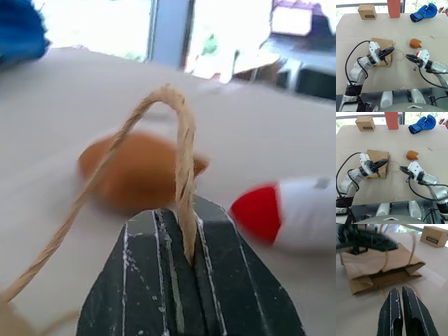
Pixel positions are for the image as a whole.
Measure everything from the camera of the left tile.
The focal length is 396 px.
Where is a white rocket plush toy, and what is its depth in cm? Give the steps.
Location: (301, 214)
Edge pixels: (315, 178), (315, 252)
Size in the image = 252 − 178 = 74 px
True size ≈ 4.9 cm
Distance = focal length × true size ÷ size in the image = 396 × 4.9 ÷ 74 = 26.2 cm
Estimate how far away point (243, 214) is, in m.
0.275
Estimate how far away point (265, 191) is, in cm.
27.2
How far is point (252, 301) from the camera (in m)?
0.060
